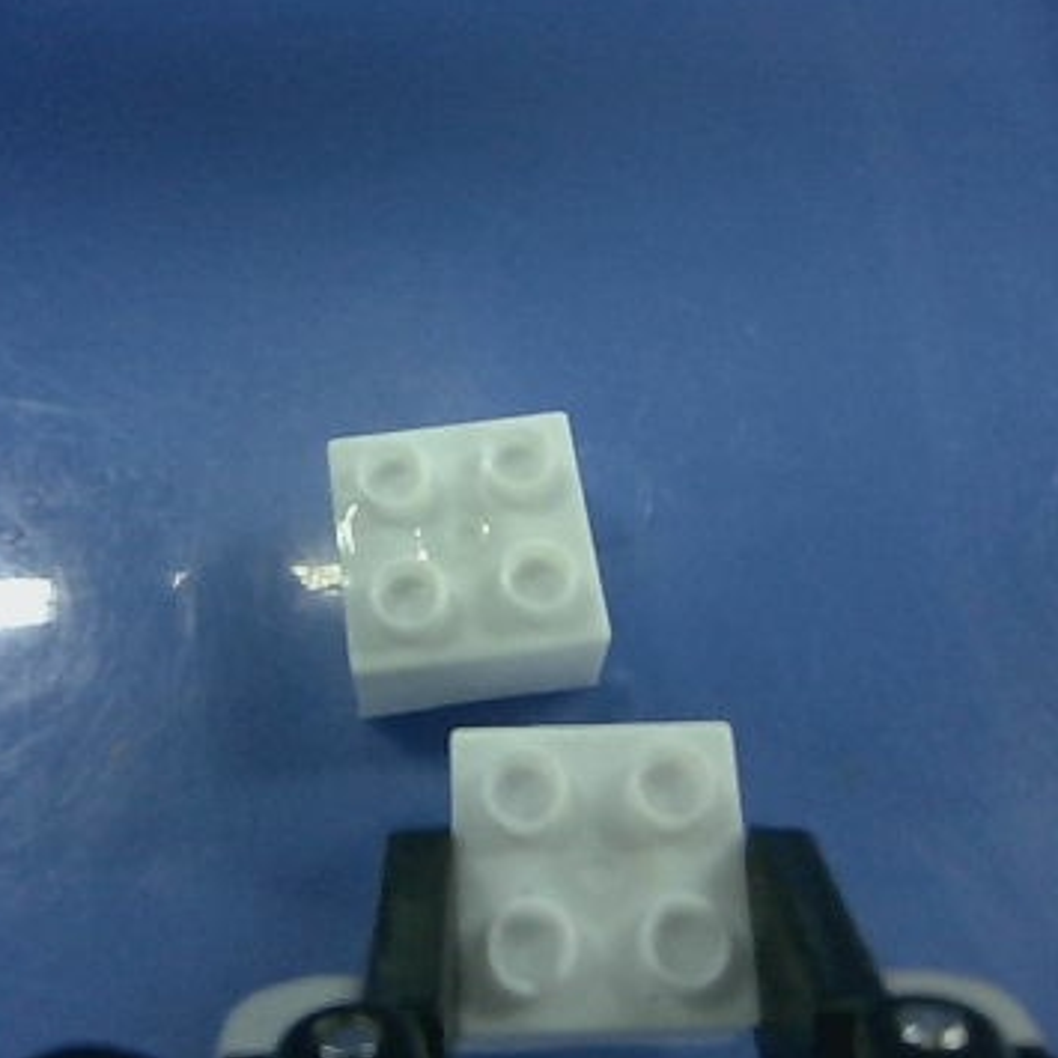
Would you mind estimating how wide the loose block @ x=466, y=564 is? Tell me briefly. Best guess: 3.1 cm.
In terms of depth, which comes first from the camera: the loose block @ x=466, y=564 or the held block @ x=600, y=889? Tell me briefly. Looks like the held block.
